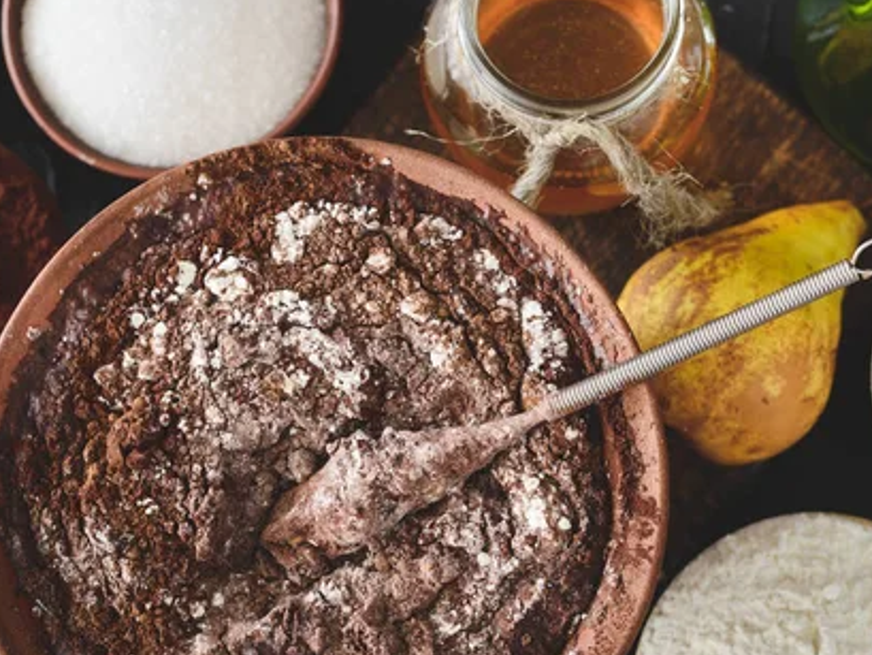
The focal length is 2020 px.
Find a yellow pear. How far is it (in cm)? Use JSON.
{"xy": [762, 359], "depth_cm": 65.5}
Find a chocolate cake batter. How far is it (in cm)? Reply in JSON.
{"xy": [250, 425], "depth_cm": 60.3}
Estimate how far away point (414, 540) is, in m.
0.602
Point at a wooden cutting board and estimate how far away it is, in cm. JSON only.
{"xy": [717, 158], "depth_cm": 71.8}
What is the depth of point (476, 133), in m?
0.660
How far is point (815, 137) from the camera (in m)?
0.716
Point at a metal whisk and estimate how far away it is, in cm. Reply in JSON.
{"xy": [719, 331], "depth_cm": 58.6}
